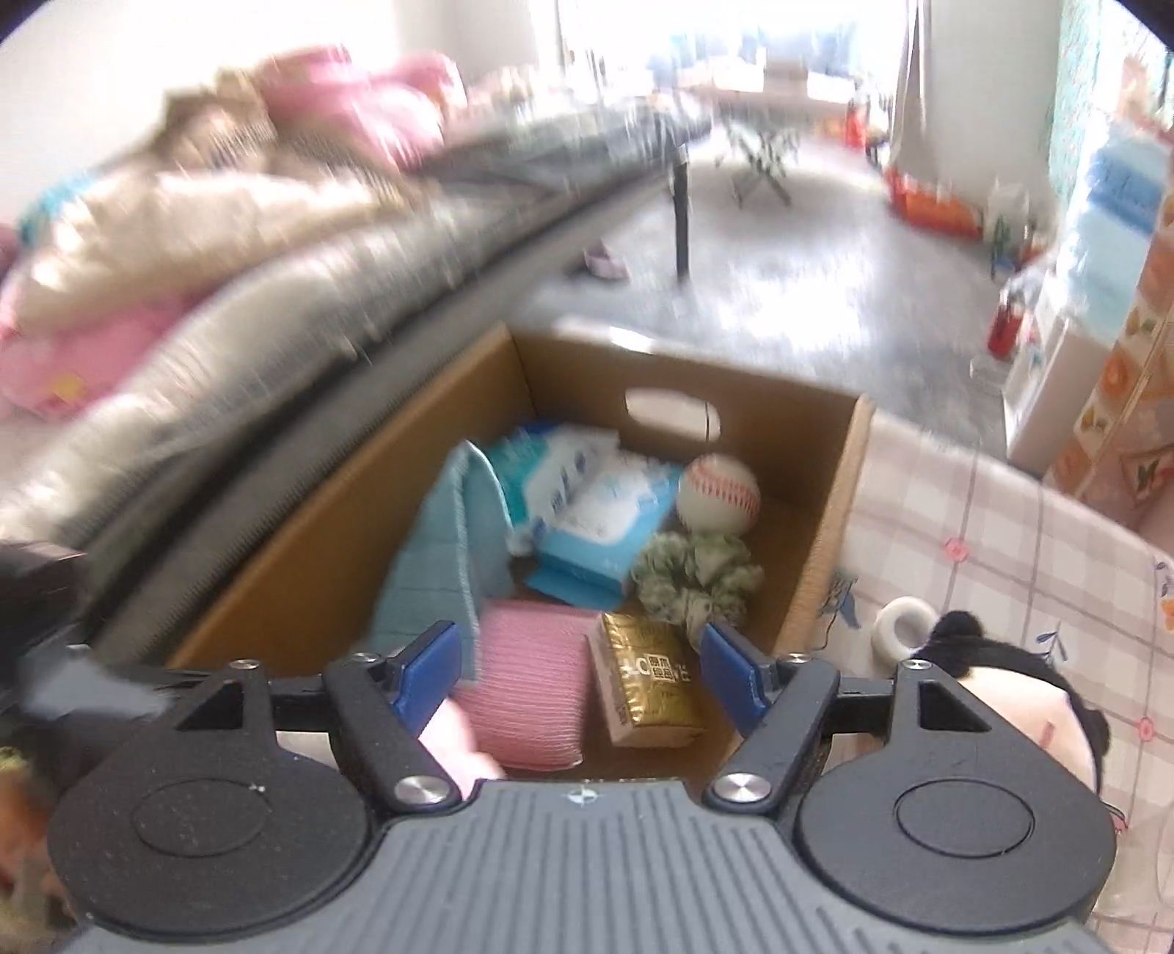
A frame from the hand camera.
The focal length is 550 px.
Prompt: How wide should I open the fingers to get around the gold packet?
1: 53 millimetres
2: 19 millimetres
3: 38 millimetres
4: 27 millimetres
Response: 1

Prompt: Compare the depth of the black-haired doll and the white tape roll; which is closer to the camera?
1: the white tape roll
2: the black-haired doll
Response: 2

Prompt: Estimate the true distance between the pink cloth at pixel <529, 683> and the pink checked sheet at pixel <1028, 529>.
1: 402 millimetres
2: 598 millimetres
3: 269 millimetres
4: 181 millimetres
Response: 1

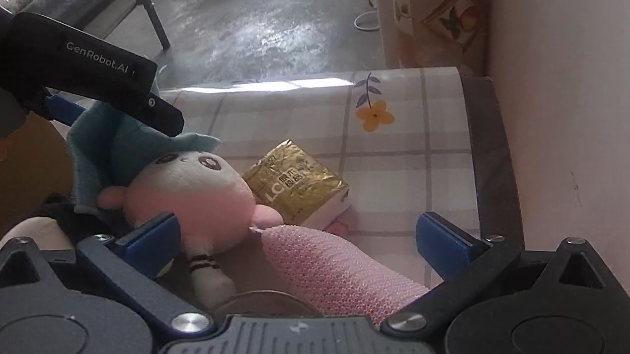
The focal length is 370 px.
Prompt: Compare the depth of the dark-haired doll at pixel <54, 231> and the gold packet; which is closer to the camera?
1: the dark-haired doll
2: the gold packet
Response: 1

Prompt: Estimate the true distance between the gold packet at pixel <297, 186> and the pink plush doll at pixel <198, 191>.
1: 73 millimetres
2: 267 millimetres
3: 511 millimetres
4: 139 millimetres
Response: 1

